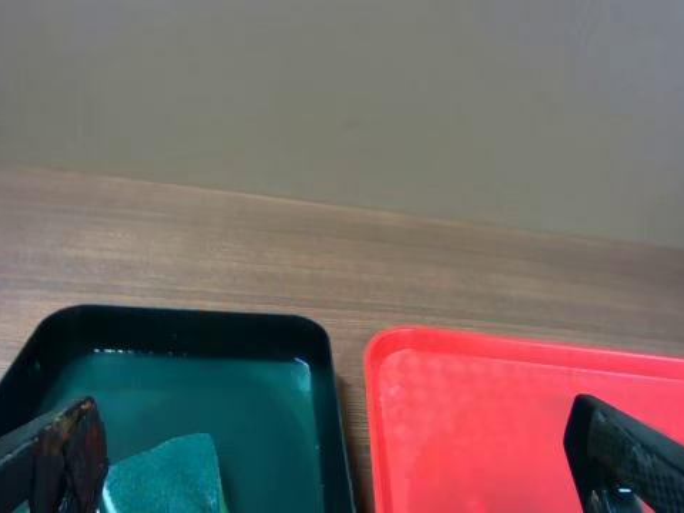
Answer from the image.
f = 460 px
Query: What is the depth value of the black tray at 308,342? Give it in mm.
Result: 332 mm, roughly.
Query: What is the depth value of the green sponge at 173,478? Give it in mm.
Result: 222 mm, roughly.
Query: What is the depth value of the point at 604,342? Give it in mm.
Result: 437 mm, roughly.
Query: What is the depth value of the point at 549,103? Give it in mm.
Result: 554 mm, roughly.
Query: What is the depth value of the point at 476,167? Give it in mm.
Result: 594 mm, roughly.
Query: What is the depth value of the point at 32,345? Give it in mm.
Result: 277 mm, roughly.
